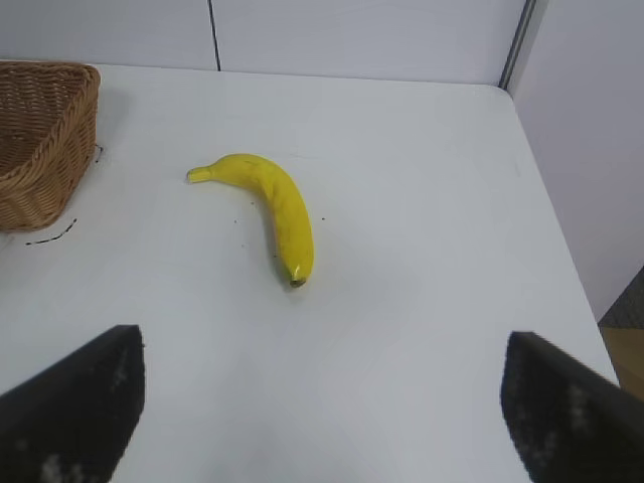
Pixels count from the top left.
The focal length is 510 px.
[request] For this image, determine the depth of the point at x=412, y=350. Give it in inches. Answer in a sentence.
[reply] The range from the camera to the point at x=412, y=350 is 15.8 inches.
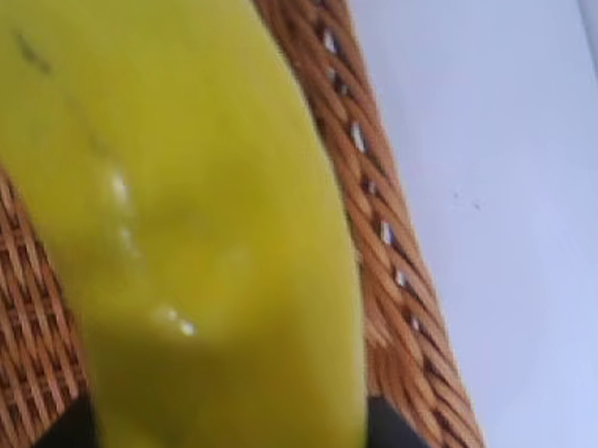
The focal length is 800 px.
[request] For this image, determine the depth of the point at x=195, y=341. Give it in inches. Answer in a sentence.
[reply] The range from the camera to the point at x=195, y=341 is 3.6 inches.
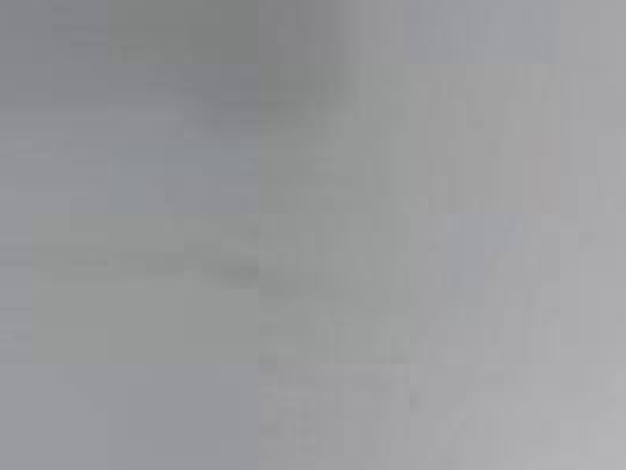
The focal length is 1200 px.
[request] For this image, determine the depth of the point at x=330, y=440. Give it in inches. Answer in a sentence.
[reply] The range from the camera to the point at x=330, y=440 is 10.6 inches.
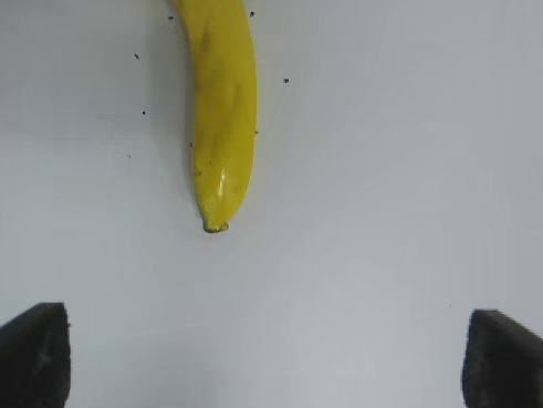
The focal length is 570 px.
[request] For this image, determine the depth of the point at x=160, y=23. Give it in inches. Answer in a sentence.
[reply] The range from the camera to the point at x=160, y=23 is 13.0 inches.
